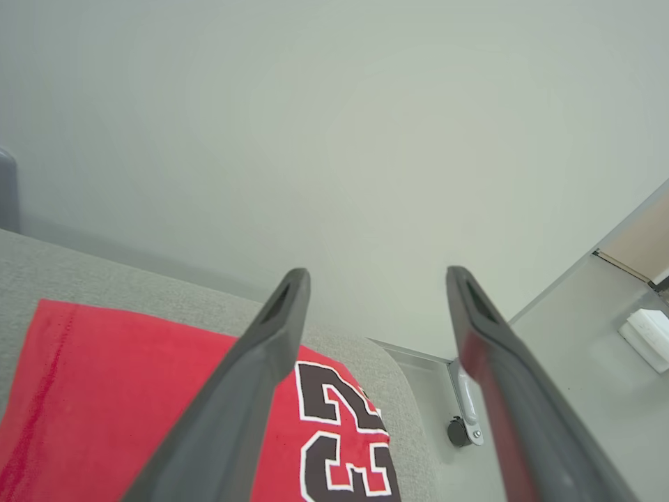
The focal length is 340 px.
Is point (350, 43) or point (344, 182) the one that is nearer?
point (350, 43)

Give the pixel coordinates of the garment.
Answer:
(121, 404)

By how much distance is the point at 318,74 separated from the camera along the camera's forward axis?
463 mm

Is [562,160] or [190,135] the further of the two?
[562,160]

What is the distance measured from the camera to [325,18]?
0.421 meters

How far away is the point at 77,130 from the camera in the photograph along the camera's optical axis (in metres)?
0.495

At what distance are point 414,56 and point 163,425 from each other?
0.488 metres

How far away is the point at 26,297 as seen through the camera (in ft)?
0.797

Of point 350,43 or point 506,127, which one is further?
point 506,127

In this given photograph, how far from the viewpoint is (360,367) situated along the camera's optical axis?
0.333 m

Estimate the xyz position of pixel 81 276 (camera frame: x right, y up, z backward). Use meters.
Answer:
(-0.194, -0.020, -0.277)

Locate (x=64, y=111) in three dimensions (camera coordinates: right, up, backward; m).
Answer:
(-0.362, 0.188, -0.477)

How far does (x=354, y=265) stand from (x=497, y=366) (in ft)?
2.081

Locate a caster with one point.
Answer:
(458, 432)

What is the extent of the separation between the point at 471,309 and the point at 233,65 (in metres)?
0.476

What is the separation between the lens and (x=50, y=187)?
1.799ft

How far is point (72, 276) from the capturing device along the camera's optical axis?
0.273 meters

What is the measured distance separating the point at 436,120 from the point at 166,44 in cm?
37.6

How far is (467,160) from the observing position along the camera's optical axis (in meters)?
0.564
